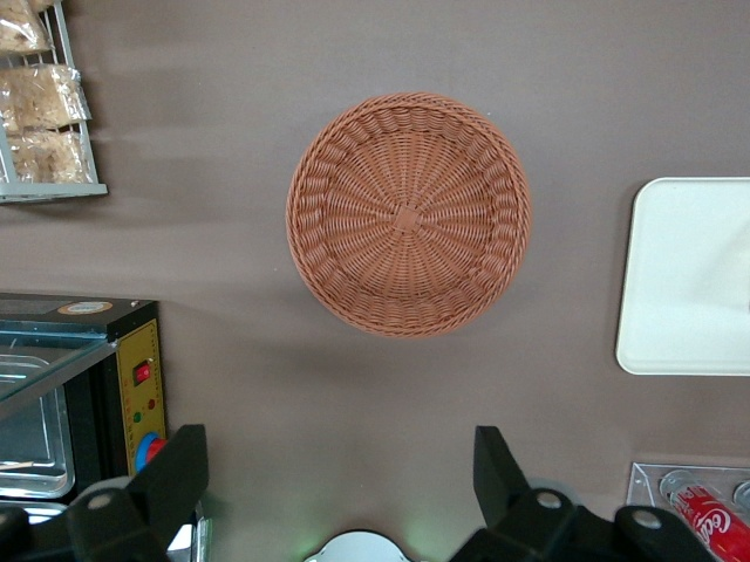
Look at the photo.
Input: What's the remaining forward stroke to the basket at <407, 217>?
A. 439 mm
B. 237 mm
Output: A
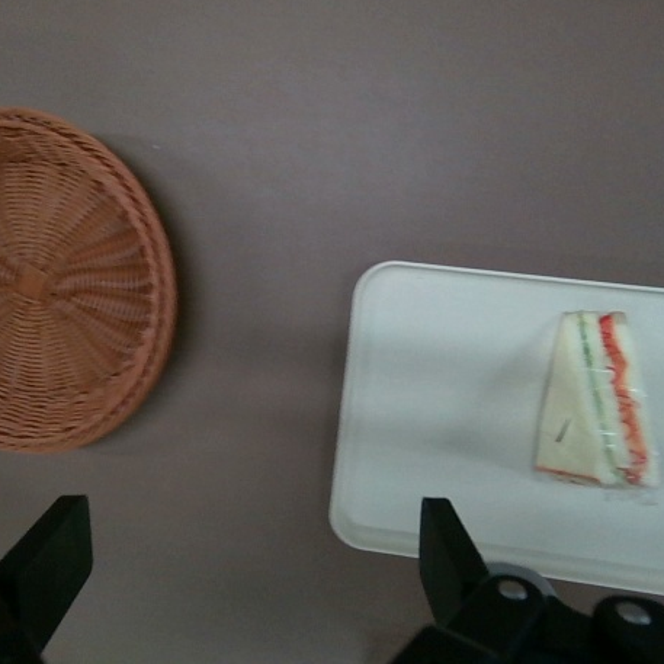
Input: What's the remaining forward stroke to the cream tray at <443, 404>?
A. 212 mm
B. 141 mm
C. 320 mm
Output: C
